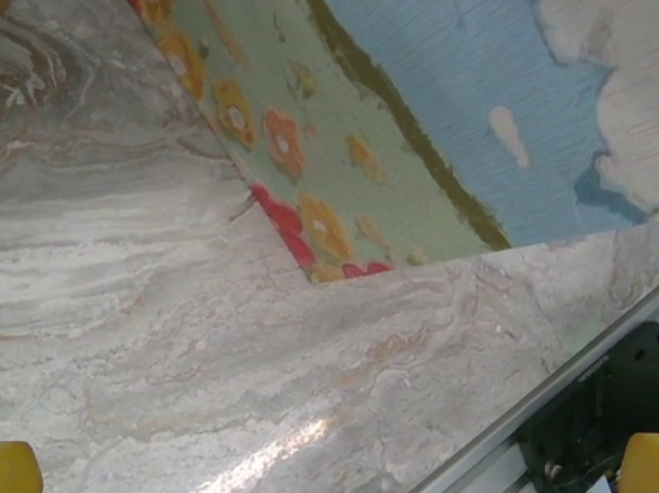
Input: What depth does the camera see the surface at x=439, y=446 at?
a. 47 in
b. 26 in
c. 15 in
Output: c. 15 in
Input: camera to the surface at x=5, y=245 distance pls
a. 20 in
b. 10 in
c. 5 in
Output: b. 10 in
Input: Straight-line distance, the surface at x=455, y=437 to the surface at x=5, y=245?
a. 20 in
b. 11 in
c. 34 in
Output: b. 11 in
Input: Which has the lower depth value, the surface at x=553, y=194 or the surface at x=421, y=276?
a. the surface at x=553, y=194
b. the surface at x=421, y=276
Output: a. the surface at x=553, y=194
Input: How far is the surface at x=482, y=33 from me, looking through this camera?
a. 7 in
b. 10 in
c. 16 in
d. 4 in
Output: a. 7 in
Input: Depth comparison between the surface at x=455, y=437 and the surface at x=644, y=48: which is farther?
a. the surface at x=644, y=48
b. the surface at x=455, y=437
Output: b. the surface at x=455, y=437
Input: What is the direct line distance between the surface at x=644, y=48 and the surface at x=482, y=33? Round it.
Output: 2 in
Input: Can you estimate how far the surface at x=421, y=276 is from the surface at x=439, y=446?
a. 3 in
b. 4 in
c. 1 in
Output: b. 4 in
